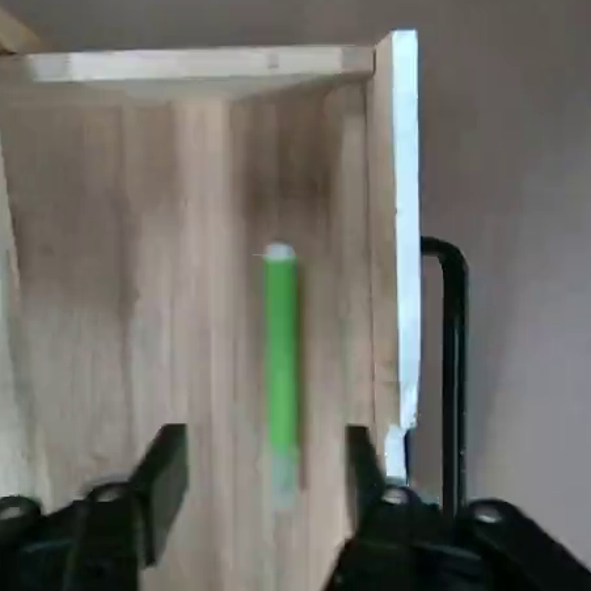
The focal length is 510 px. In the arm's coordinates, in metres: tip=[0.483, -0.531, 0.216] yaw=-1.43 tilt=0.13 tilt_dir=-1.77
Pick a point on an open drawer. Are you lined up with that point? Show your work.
Open drawer: at (201, 290)
Spot straight below the gripper: (258, 363)
Error right in the image ~ -0.025 m
Error up in the image ~ 0.034 m
Image right, in the arm's axes = (cos(yaw), sin(yaw)) = (cos(-1.43), sin(-1.43)) = (0.140, -0.990)
Image up, in the arm's axes = (-sin(yaw), cos(yaw)) = (0.990, 0.140)
Move = error right * image right + error up * image up = -0.025 * (0.140, -0.990) + 0.034 * (0.990, 0.140) = (0.030, 0.030) m
New position = tip + move = (0.483, -0.531) + (0.030, 0.030) = (0.513, -0.501) m
Length of the move = sqrt(0.030**2 + 0.030**2) = 0.042 m
Lined up (within 0.02 m)? 0.042 >= 0.02, so no
